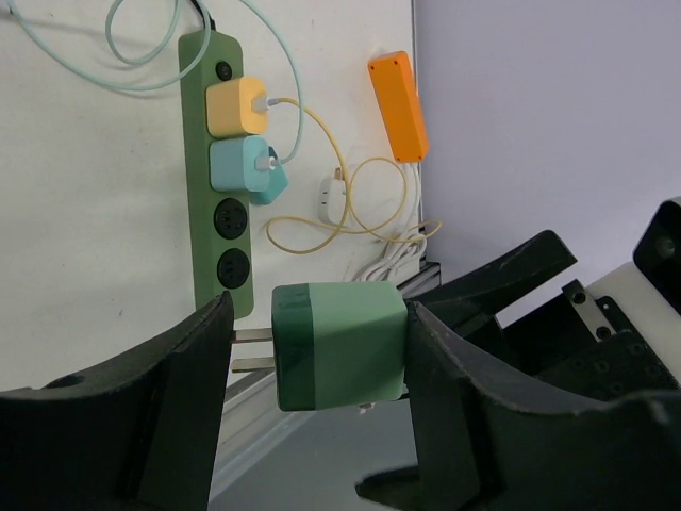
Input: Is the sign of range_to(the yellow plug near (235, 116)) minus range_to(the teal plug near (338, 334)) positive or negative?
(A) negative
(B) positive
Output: B
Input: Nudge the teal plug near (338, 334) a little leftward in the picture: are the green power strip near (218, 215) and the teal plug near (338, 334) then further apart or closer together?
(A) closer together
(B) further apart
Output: A
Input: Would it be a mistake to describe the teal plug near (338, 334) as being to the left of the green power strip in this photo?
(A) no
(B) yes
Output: B
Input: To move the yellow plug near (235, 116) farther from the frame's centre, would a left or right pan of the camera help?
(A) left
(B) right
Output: B
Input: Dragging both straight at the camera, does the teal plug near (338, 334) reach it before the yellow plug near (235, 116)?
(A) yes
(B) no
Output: A
